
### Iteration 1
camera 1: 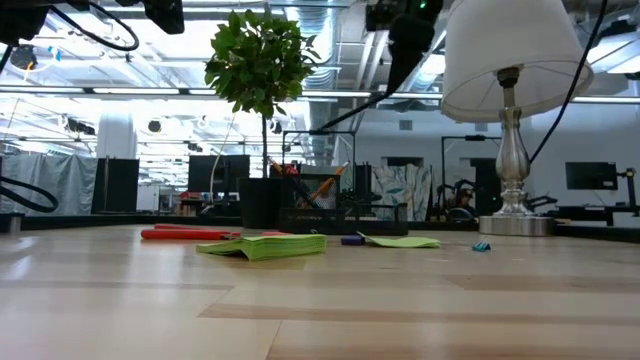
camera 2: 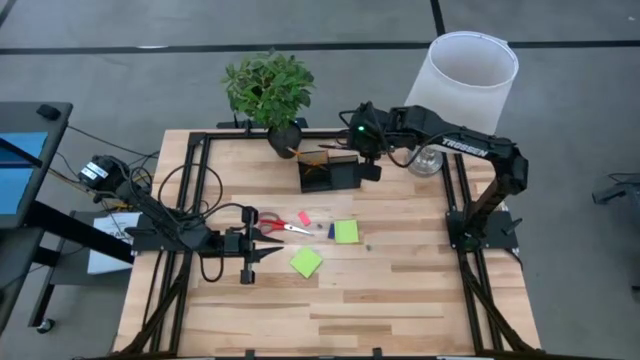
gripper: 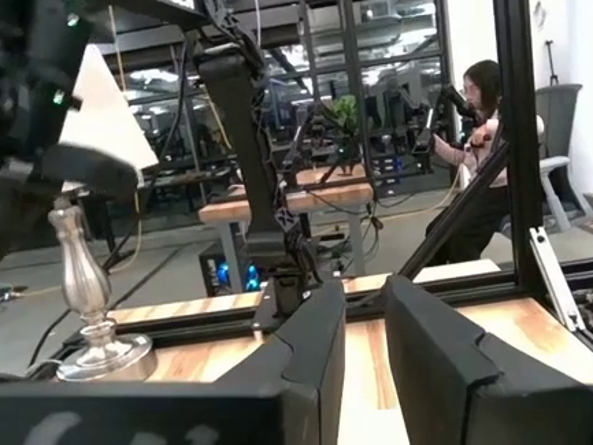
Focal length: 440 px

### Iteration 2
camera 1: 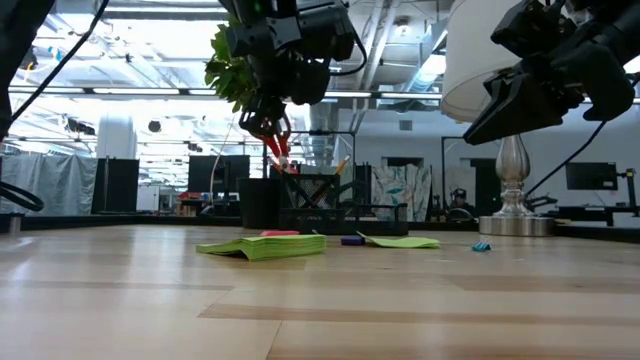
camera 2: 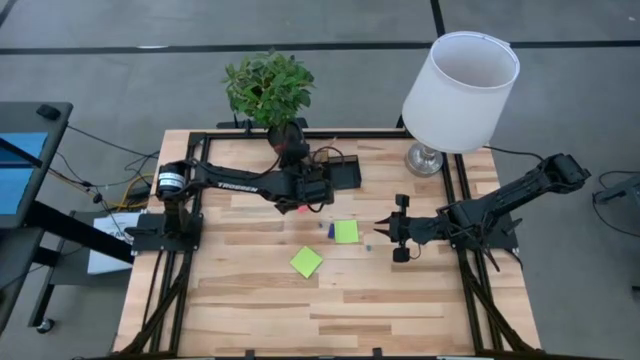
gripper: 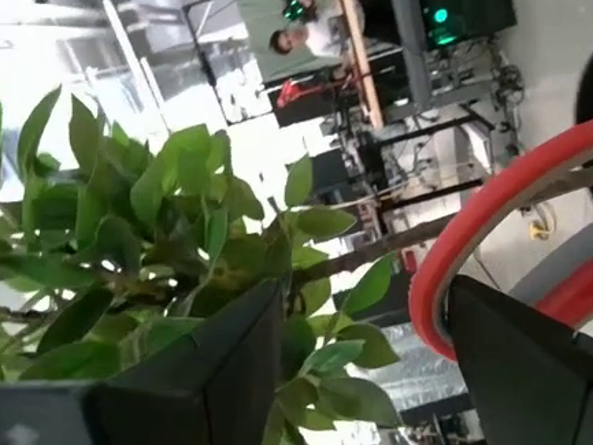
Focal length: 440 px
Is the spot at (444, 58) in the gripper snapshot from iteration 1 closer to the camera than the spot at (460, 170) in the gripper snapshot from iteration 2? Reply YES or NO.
NO
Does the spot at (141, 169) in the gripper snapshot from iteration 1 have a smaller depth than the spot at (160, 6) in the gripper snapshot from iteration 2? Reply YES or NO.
YES
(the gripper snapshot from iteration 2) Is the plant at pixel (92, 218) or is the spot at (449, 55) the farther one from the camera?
The spot at (449, 55)
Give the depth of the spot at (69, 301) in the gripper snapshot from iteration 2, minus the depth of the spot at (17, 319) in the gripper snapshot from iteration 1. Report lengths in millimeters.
-3256 mm
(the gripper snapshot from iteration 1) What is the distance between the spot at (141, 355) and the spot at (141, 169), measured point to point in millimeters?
258 mm
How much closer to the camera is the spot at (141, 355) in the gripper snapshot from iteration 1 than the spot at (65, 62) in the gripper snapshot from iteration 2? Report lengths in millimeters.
2807 mm
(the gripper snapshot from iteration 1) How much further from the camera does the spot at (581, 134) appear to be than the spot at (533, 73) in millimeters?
3150 mm
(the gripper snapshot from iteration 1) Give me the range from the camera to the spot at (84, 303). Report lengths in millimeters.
604 mm
